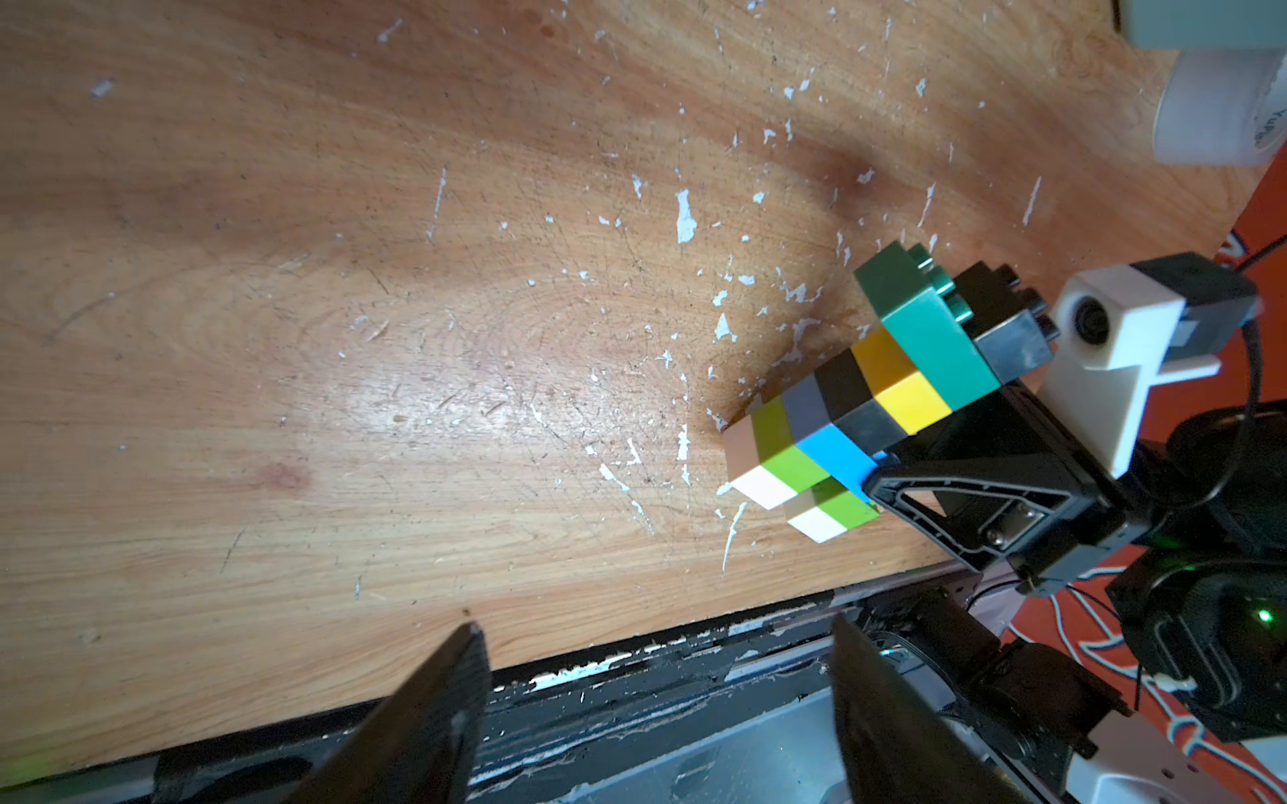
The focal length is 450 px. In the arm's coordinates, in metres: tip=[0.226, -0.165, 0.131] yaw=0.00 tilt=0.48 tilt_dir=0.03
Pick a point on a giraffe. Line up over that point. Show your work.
Giraffe: at (869, 390)
Spot straight below the gripper: (523, 404)
Gap right in the picture ≈ 0.137 m
Gap up in the picture ≈ 0.000 m
Picture right, in the arm's axes = (cos(yaw), sin(yaw)) = (cos(0.00), sin(0.00)) = (1.000, 0.000)
Picture up, in the arm's axes = (-sin(yaw), cos(yaw)) = (0.000, 1.000)
Move = gap right · picture right + gap up · picture up = 0.137 · (1.000, 0.000) + 0.000 · (0.000, 1.000) = (0.137, 0.000) m
New position = tip + move = (0.226, -0.165) + (0.137, 0.000) = (0.363, -0.165) m
Distance to move = √(0.137² + 0.000²) = 0.137 m
Lined up before moving (within 0.02 m)? 0.137 ≥ 0.02, so no
